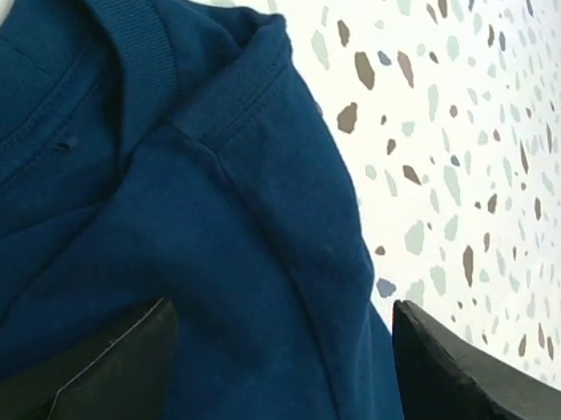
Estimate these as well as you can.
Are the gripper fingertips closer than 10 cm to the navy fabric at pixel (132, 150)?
Yes.
